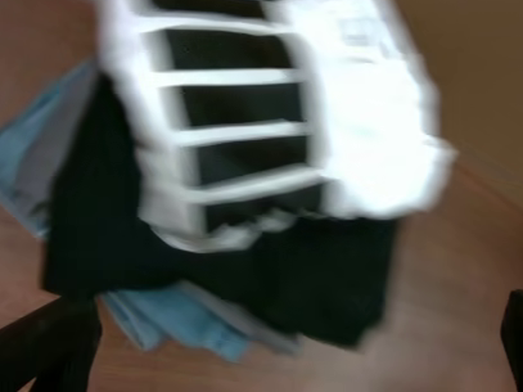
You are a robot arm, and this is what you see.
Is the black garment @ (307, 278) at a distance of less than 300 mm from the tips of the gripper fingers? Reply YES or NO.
YES

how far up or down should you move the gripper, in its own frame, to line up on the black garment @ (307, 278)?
118 mm down

